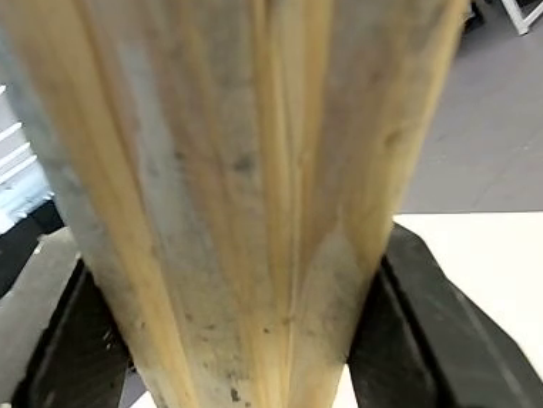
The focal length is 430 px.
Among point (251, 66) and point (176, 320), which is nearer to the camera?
point (251, 66)

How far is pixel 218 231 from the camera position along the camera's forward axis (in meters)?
0.06

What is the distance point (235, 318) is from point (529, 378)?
4.0 centimetres

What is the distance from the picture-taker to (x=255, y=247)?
6.0 cm

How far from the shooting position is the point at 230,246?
0.06 meters

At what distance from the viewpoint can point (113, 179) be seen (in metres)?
0.05

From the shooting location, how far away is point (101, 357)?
6.9 cm

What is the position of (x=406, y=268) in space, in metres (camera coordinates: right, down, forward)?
(0.020, 0.010, 0.068)

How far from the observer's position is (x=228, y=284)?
0.211 feet

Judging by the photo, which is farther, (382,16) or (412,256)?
(412,256)

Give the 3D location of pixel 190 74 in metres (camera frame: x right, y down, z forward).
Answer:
(-0.009, -0.014, 0.046)

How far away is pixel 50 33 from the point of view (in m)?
0.04

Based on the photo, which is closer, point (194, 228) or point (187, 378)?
point (194, 228)

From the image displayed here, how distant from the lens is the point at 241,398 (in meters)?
0.09

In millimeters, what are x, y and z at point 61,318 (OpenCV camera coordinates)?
(-29, 16, 58)

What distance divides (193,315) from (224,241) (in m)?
0.02

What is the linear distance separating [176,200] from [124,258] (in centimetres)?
1.3

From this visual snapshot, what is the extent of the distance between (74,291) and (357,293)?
0.140 ft

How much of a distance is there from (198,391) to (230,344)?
18 millimetres

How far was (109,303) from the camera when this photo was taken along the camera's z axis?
6.8 centimetres
